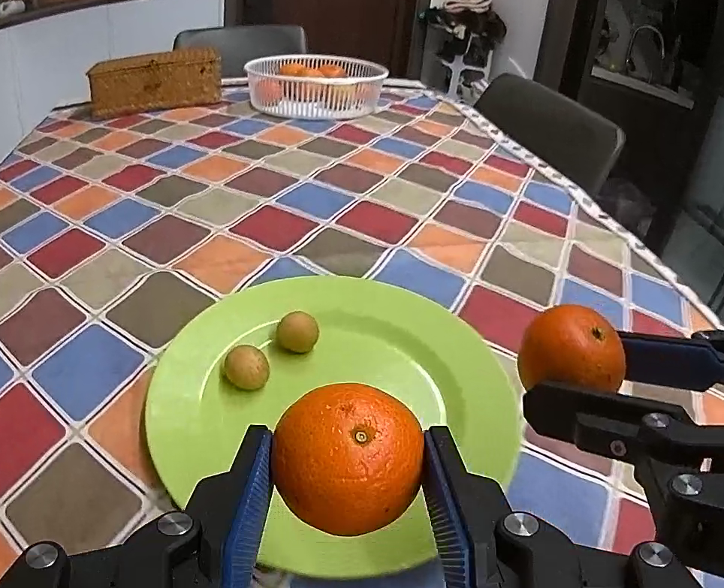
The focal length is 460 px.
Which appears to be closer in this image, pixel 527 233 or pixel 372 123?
pixel 527 233

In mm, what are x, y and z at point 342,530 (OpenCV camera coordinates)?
(-4, 58, 103)

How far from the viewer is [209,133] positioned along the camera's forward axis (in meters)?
0.663

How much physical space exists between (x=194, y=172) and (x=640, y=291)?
542mm

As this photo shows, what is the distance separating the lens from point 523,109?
77.2cm

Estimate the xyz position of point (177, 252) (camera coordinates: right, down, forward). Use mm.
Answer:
(-167, -39, 398)

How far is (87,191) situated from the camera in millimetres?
490

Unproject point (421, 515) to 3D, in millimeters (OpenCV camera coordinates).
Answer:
(31, 111, 213)

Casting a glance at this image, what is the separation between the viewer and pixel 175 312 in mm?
334

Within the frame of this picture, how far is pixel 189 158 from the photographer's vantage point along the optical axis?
22.80 inches

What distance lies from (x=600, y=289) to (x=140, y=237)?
461 mm

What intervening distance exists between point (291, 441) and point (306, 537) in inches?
4.71

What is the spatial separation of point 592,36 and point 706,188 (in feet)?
2.882

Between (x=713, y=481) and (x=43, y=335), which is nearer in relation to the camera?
(x=713, y=481)

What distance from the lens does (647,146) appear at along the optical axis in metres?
2.116

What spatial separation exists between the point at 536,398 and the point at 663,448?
4.8cm

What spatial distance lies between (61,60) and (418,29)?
1.667 meters

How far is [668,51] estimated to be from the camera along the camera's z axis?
226.5 cm

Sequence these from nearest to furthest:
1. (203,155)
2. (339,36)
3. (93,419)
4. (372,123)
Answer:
(93,419) < (203,155) < (372,123) < (339,36)

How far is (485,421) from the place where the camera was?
264 mm

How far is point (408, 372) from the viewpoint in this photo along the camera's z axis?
0.998ft

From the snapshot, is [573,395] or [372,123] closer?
[573,395]

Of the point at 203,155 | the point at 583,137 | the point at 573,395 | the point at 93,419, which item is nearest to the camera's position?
the point at 573,395
